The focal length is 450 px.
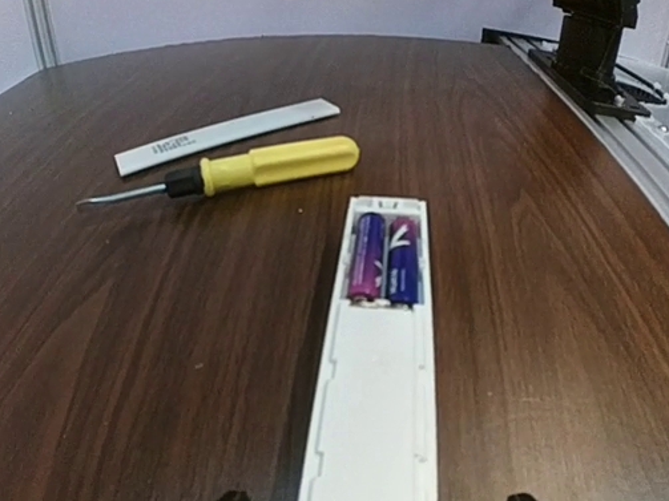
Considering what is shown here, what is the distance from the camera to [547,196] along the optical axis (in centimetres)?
21.8

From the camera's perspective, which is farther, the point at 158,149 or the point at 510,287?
the point at 158,149

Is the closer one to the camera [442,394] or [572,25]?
[442,394]

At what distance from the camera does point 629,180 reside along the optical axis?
0.236 meters

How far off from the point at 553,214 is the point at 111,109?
0.361 meters

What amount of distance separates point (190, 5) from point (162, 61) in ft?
0.584

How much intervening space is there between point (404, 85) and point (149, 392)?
1.035 ft

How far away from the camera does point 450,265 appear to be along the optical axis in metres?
0.174

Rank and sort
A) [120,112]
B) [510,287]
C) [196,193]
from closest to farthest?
[510,287], [196,193], [120,112]

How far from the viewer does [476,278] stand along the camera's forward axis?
6.60 inches

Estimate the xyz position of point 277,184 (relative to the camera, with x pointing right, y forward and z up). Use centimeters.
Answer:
(-2.9, 22.7, 3.4)

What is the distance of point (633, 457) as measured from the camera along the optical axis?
0.335ft

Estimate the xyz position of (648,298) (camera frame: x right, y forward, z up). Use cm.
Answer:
(13.1, 15.5, -1.8)

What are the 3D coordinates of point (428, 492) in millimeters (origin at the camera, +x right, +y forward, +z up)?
(19, 82, -50)

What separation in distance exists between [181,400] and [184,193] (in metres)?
0.116

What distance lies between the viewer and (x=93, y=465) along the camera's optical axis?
0.358 feet

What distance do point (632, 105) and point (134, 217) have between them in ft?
1.318

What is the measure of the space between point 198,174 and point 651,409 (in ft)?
0.703

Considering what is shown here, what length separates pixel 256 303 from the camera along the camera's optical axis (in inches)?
6.33

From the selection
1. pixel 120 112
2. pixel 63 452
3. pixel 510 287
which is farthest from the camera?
pixel 120 112

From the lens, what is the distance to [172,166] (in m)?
0.251

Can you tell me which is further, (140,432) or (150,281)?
(150,281)

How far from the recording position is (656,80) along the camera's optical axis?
45.3cm
